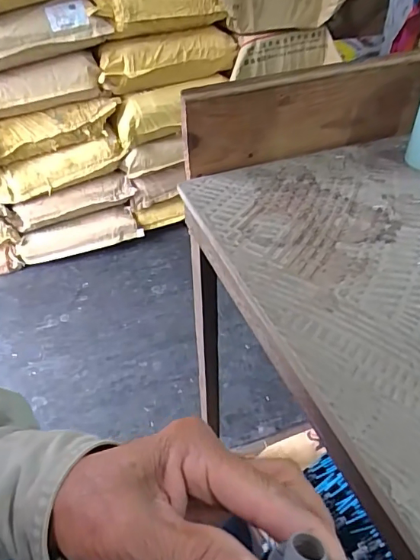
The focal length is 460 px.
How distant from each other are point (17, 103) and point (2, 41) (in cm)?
17.5

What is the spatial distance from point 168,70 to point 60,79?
320 millimetres

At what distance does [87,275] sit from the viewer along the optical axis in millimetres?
1500

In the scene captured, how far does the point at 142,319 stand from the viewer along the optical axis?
1.342 m

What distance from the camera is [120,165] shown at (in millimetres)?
1429

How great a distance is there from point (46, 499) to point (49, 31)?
4.081ft

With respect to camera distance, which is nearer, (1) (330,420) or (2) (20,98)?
(1) (330,420)

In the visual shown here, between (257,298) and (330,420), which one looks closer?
(330,420)

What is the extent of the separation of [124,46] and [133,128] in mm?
233

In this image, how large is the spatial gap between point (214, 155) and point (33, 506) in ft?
1.330

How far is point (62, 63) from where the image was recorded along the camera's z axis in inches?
47.80

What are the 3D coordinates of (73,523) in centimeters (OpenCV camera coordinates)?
(-5.5, 9.8, 18.7)

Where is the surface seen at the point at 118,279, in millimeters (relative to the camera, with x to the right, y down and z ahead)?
(-301, -3, 1484)

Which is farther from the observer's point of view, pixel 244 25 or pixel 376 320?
pixel 244 25

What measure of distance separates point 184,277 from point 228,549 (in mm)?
1304

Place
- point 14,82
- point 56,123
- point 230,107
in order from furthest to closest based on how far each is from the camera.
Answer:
point 56,123 > point 14,82 > point 230,107

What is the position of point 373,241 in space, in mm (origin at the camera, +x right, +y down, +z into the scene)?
(151, -37, 434)

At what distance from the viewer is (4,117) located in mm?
1241

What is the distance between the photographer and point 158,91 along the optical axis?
4.506 feet

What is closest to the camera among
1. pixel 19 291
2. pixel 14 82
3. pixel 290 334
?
pixel 290 334

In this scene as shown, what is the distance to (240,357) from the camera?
1263 mm

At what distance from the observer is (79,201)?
4.822 feet

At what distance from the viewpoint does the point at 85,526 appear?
0.184m
